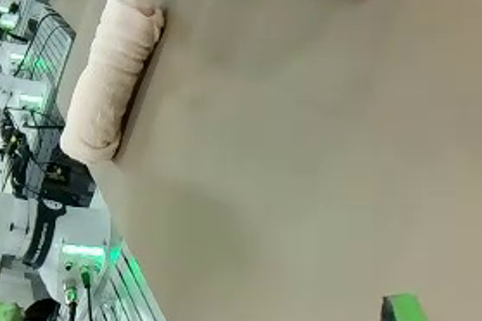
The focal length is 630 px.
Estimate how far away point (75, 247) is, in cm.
119.7
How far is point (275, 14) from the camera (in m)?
0.53
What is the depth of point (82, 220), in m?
1.22
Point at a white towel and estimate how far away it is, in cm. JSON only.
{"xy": [128, 31], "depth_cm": 74.3}
